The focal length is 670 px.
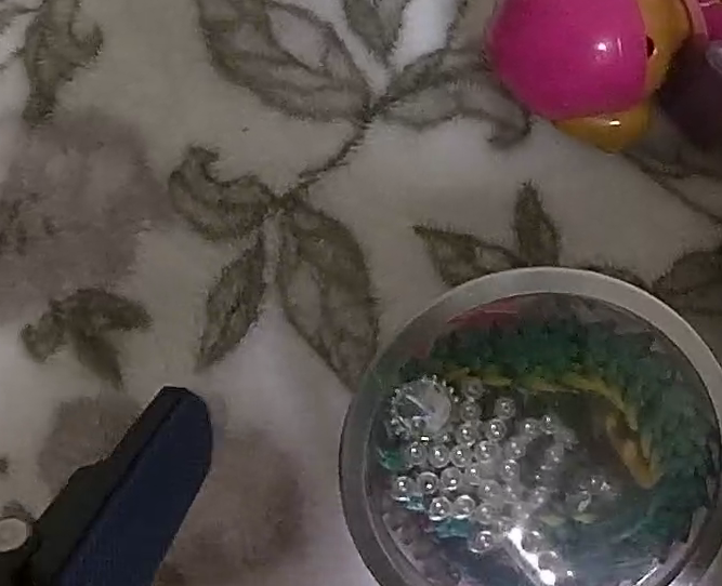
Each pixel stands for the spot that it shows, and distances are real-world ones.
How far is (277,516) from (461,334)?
63mm

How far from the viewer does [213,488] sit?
14.3cm

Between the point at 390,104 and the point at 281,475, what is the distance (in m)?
0.09

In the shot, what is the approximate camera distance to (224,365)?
14.6cm

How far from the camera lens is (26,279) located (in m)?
0.16

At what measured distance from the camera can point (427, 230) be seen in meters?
0.14

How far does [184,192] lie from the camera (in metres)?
0.15

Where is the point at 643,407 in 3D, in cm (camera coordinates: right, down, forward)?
(4.7, 2.0, 10.5)

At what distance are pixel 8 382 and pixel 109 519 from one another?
9.0 cm

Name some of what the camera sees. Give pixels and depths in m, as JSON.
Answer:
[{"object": "floral blanket", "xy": [52, 70], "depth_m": 0.163}]

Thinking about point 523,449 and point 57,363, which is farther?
point 57,363

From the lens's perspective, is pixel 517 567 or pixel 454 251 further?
pixel 454 251

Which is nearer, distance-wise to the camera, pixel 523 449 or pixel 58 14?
pixel 523 449

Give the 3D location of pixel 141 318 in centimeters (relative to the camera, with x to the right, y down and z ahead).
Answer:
(-5.2, 0.7, 15.0)

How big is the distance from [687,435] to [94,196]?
0.463 feet

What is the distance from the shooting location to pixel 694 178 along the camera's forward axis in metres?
0.14

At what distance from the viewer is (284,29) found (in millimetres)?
154

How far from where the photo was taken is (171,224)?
0.498ft
